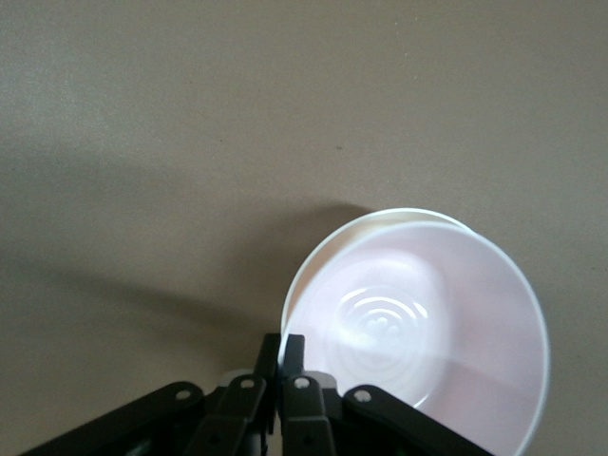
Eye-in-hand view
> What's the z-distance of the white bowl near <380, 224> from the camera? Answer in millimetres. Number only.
163
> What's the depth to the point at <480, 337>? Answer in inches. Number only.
6.4
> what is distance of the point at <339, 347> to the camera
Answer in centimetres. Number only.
17.1
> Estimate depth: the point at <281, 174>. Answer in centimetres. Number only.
20.6
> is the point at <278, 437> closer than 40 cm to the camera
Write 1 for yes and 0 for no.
1
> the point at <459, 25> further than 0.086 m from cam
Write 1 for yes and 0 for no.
1
